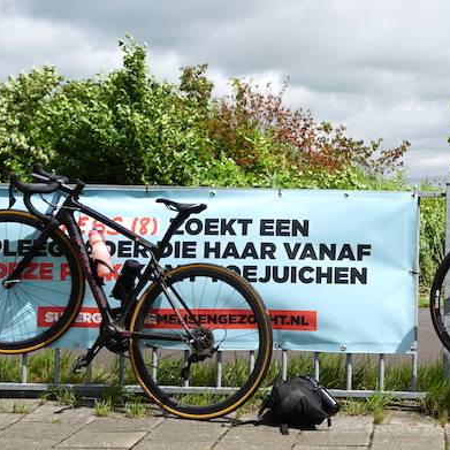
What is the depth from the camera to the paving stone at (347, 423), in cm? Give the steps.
Edges: (327, 427), (373, 425)
Physical size across the view ~ 27.2 cm
Size in the image = sqrt((373 - 327)**2 + (427 - 425)**2) = 46 px
Focal length ~ 960 px
Distance = focal length * physical size / size in the image = 960 * 27.2 / 46 = 567.7 cm
